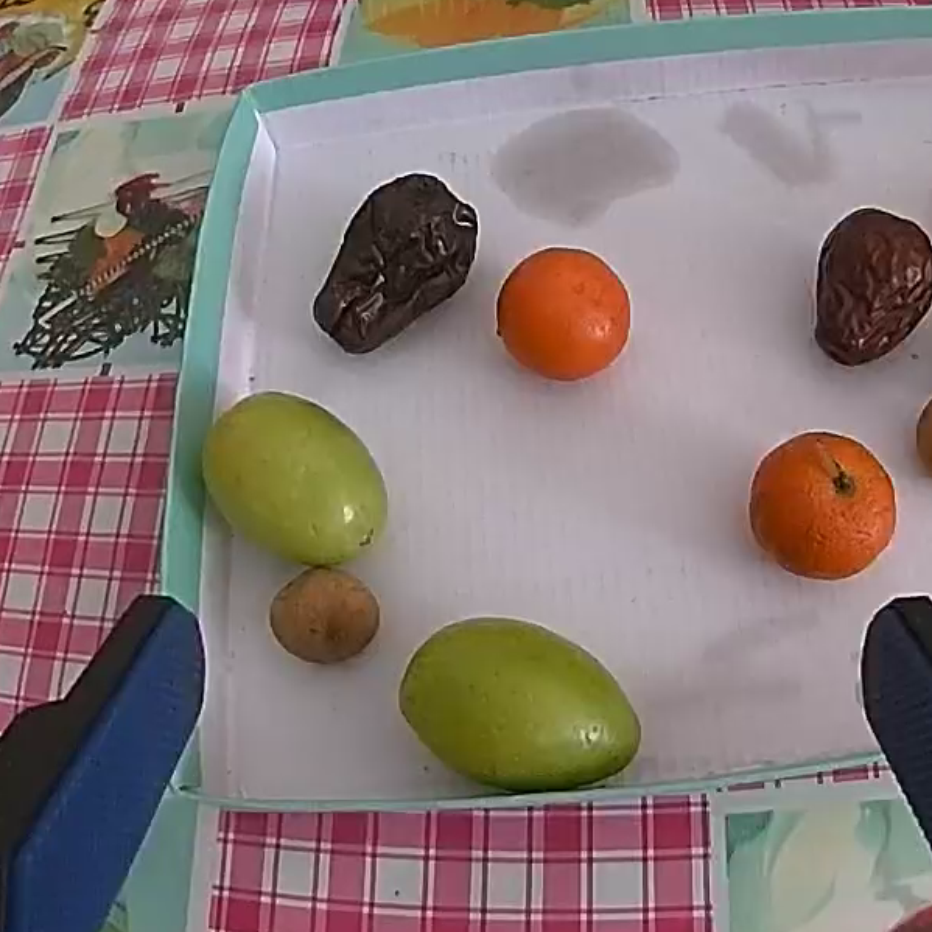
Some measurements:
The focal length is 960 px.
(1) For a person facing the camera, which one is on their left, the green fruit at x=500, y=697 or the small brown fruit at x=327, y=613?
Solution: the green fruit
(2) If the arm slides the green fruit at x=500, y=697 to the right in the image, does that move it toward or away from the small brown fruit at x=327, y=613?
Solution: away from
